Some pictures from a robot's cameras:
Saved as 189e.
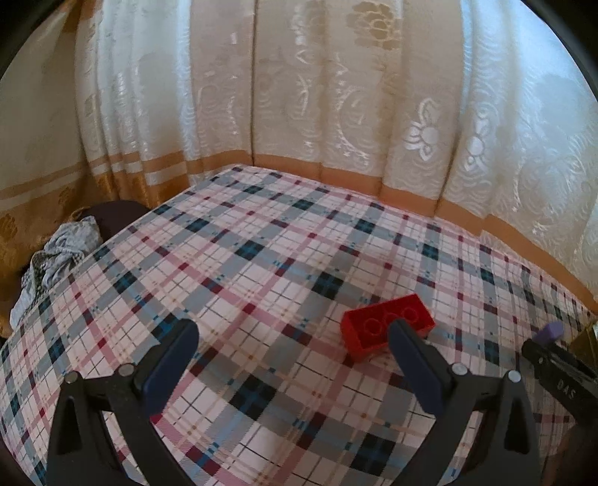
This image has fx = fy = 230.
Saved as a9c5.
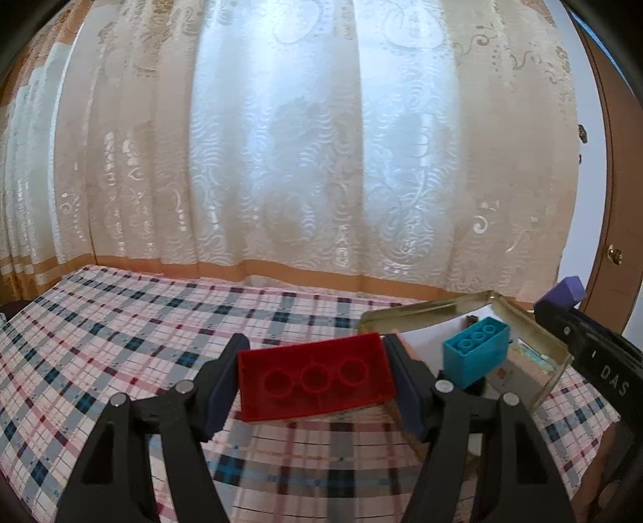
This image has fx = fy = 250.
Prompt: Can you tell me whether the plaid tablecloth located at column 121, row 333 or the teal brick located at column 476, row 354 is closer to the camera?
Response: Weighing the plaid tablecloth located at column 121, row 333 against the teal brick located at column 476, row 354 for camera distance, the nearer is the teal brick.

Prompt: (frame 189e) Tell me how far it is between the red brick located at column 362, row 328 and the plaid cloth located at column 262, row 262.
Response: distance from the red brick located at column 362, row 328 to the plaid cloth located at column 262, row 262 is roughly 11.0 centimetres

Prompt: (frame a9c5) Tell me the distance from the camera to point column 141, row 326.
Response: The z-distance from the camera to point column 141, row 326 is 26.9 centimetres.

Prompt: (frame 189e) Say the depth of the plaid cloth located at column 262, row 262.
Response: Seen from the camera, the plaid cloth located at column 262, row 262 lies at a depth of 20.9 centimetres.

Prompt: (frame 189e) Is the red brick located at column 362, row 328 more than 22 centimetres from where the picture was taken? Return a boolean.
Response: False

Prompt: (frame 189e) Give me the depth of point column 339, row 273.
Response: Along the camera's viewing axis, point column 339, row 273 is 20.1 centimetres out.

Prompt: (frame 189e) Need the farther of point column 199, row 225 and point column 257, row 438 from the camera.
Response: From the camera's viewpoint, the farther of point column 199, row 225 and point column 257, row 438 is point column 199, row 225.

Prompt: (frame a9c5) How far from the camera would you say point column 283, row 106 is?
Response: The depth at point column 283, row 106 is 30.5 centimetres.

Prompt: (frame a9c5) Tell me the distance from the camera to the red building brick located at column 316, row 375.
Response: By my estimate, the red building brick located at column 316, row 375 is 9.4 centimetres from the camera.

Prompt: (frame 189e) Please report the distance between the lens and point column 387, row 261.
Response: Seen from the camera, point column 387, row 261 lies at a depth of 21.5 centimetres.

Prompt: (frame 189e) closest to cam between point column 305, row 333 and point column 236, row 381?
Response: From the camera's viewpoint, the closer of point column 305, row 333 and point column 236, row 381 is point column 236, row 381.

